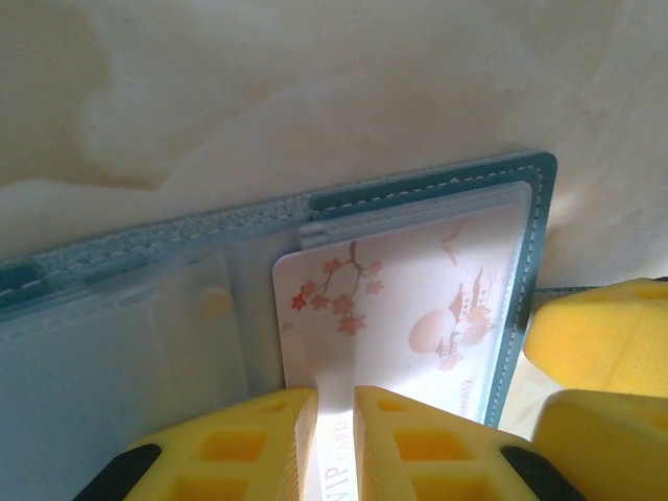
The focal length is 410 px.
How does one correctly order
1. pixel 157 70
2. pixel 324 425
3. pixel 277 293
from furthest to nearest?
pixel 324 425 → pixel 277 293 → pixel 157 70

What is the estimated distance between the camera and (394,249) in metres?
0.087

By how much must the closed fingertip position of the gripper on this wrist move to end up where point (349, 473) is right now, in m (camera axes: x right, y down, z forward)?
(0.005, 0.027, 0.020)

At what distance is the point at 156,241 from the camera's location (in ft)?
0.218

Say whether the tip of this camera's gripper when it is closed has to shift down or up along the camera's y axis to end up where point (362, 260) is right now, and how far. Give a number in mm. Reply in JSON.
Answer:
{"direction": "up", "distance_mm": 33}

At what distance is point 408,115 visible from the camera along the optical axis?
0.076 metres

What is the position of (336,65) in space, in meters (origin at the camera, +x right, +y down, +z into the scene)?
(0.002, -0.031, 0.066)

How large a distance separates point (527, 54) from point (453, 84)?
0.018 m

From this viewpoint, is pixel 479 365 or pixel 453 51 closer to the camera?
pixel 453 51

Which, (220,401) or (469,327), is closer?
(220,401)

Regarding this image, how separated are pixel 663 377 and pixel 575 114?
62 mm

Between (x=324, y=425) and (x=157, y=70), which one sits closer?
(x=157, y=70)

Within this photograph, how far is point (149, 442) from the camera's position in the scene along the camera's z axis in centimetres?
6.5

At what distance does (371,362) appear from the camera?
0.322 ft

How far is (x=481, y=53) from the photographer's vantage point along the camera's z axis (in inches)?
3.00

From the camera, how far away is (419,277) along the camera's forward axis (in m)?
0.093

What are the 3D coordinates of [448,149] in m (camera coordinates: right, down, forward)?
(0.025, -0.021, 0.083)

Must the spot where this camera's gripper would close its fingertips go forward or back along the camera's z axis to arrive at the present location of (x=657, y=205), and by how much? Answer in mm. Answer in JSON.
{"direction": "forward", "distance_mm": 31}

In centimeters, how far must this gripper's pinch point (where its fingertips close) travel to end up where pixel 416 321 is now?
2.8

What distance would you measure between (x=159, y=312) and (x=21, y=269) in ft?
0.069

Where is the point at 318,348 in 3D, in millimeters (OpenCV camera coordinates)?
(-2, 21, 90)

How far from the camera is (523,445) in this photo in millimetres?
65

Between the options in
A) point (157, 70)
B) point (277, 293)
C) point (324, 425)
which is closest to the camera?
point (157, 70)

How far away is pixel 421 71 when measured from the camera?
0.073 metres

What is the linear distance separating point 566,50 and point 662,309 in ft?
0.195

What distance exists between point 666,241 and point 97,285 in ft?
0.550
